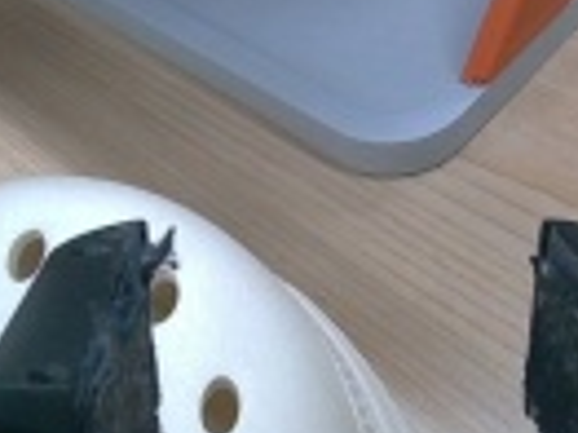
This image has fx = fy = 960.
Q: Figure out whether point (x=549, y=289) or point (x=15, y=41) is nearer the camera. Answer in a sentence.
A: That would be point (x=549, y=289).
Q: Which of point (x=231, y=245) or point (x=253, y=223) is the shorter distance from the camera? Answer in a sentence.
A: Pretty sure it's point (x=231, y=245).
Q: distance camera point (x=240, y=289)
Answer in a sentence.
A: It's about 15.6 centimetres away.
